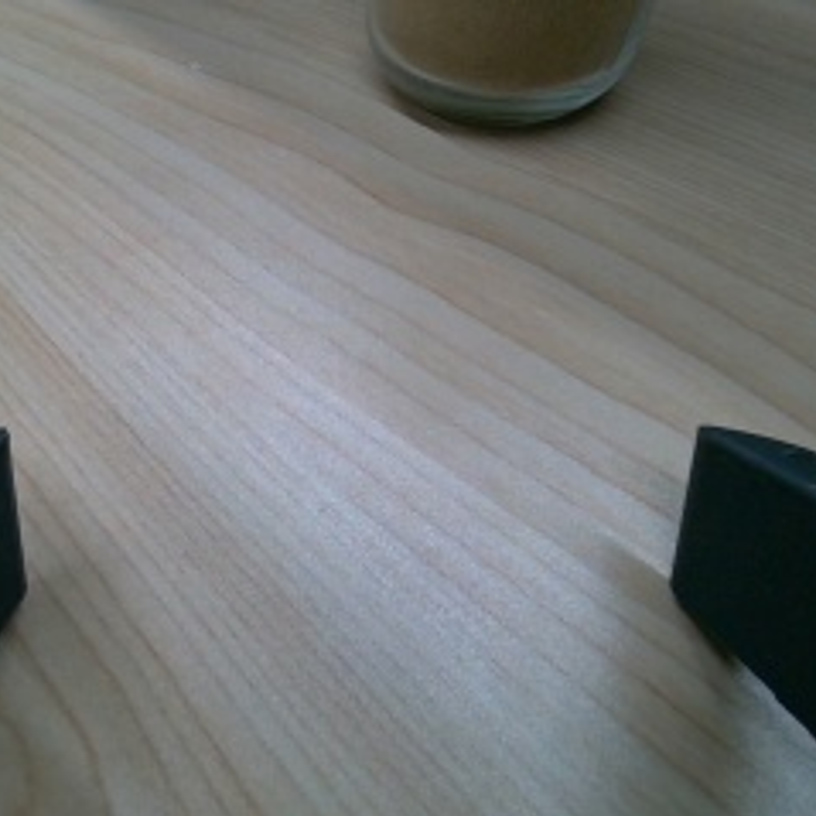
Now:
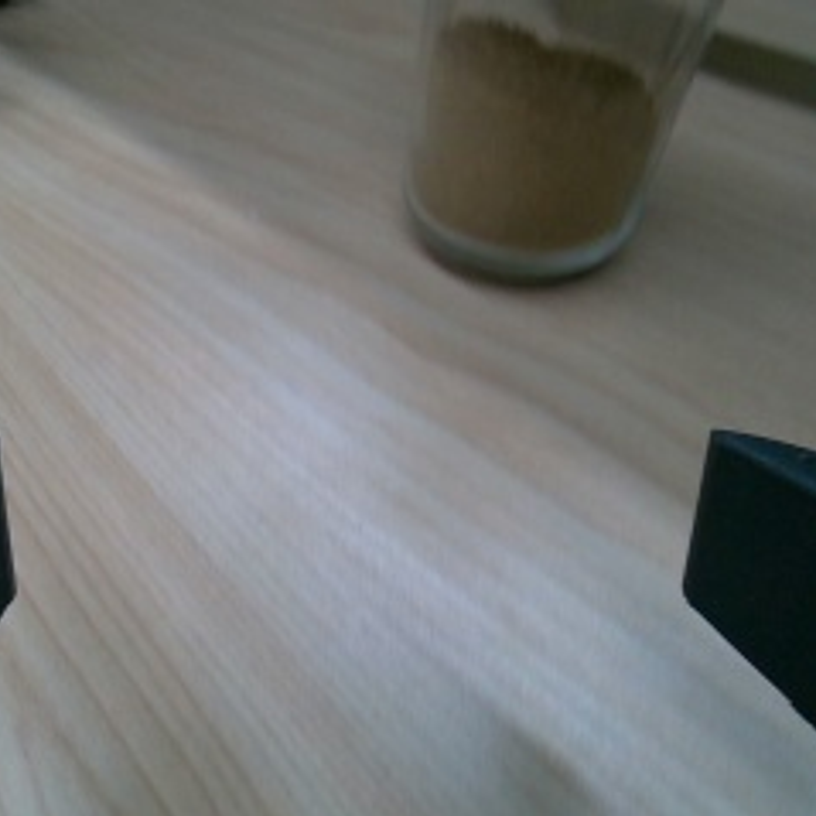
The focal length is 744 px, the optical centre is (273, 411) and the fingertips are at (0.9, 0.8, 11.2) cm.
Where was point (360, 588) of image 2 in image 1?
[323, 466]
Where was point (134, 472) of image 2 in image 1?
[51, 343]
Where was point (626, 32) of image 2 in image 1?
out of view
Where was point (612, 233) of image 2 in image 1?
[604, 74]
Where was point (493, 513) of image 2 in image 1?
[479, 377]
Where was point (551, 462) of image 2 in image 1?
[544, 319]
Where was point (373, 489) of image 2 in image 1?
[334, 351]
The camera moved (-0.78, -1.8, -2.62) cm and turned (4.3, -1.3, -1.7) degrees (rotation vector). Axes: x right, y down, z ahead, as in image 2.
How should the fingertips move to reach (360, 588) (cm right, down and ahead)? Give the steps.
Match in image 1: (323, 466)
Lens distortion: small
With the camera's turn undone = (323, 466) rotated by (-4.3, 1.3, 1.7) degrees = (338, 524)
Shift in y = 524 − 588 = -64 px
Pixels from centre = 524 − 411 = 113 px
Depth = (focal length × move down − pixels from centre × move ahead) ÷ shift = (744 × (-1.8) − 113 × (-2.62)) ÷ (-64) = (-1339.2 − (-296.06)) ÷ (-64) = -1043.14 ÷ (-64) = 16.3 cm
Right of the camera = (x − centre x) × depth ÷ focal length = (360 − 273) × 16.3 ÷ 744 = 1.9 cm
Down from the camera = (y − centre y) × depth ÷ focal length = (588 − 411) × 16.3 ÷ 744 = 3.9 cm
From the fingertips = (right, down, depth) − fingertips = (1.9, 3.9, 16.3) − (0.9, 0.8, 11.2) = (1.0, 3.1, 5.1) cm
Is that point where the fingertips would close? no
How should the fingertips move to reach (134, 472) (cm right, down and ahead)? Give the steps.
Match in image 1: (51, 343)
Lens distortion: small
With the camera's turn undone = (51, 343) rotated by (-4.3, 1.3, 1.7) degrees = (71, 393)
Shift in y = 393 − 472 = -79 px
Pixels from centre = 393 − 411 = -18 px
Depth = (focal length × move down − pixels from centre × move ahead) ÷ shift = (744 × (-1.8) − (-18) × (-2.62)) ÷ (-79) = (-1339.2 − 47.16) ÷ (-79) = -1386.36 ÷ (-79) = 17.5 cm
Right of the camera = (x − centre x) × depth ÷ focal length = (134 − 273) × 17.5 ÷ 744 = -3.3 cm
Down from the camera = (y − centre y) × depth ÷ focal length = (472 − 411) × 17.5 ÷ 744 = 1.4 cm
From the fingertips = (right, down, depth) − fingertips = (-3.3, 1.4, 17.5) − (0.9, 0.8, 11.2) = (-4.2, 0.6, 6.3) cm
Is that point where the fingertips would close? no
